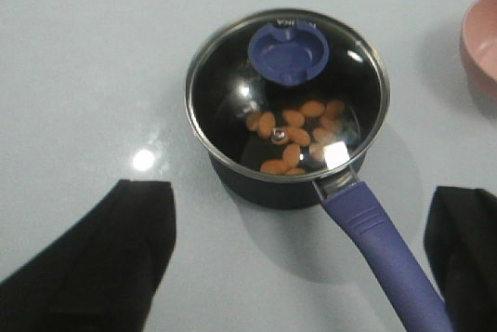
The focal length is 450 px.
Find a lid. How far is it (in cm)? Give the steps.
Pixel: (271, 121)
Edges: (186, 95), (388, 95)
Span in the image = 388 - 186 = 202 px
True span ≈ 16.9 cm
Distance from the camera = focal length * true span / span in the image = 450 * 16.9 / 202 = 37.6 cm
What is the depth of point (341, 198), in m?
0.338
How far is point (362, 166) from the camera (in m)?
0.445
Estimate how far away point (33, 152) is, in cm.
44.7
